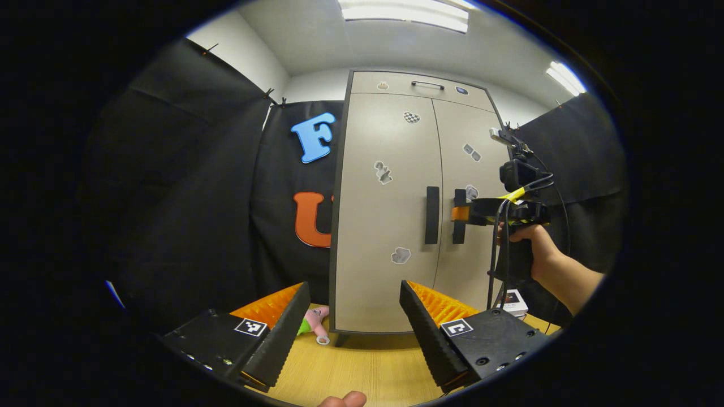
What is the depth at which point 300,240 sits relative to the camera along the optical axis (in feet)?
2.795

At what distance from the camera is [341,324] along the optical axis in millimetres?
393

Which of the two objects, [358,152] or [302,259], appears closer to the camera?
[358,152]

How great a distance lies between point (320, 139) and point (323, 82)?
3.185ft

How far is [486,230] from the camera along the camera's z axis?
0.380m

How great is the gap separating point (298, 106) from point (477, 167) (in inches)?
40.42

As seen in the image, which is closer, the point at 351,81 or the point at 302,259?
the point at 351,81

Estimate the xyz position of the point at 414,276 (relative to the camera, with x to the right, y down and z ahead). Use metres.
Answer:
(0.127, 0.190, 0.386)

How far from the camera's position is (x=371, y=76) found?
43.9 centimetres

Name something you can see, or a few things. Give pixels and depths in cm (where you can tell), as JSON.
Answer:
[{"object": "wooden floor", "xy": [362, 367]}, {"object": "small box", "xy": [512, 302]}, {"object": "beige double-door shoe cabinet", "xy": [390, 169], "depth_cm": 40.6}, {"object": "thin bar handle", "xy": [427, 85], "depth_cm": 42.5}]

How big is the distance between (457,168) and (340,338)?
67.1cm

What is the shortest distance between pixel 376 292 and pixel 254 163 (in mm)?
849

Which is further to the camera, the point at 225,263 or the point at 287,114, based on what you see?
the point at 287,114

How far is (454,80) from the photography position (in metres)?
0.422

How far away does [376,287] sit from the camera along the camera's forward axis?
39.1 centimetres

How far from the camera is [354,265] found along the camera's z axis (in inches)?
15.64

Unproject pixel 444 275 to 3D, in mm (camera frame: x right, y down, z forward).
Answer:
(205, 192, 380)

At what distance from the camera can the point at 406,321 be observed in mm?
380
